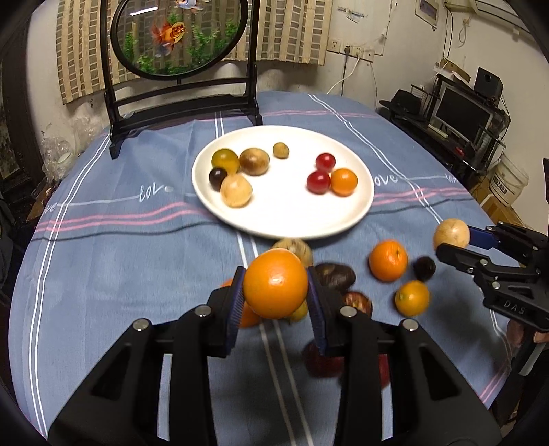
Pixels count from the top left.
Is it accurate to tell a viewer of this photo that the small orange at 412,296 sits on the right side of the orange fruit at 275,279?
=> Yes
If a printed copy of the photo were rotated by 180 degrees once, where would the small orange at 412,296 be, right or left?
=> Left
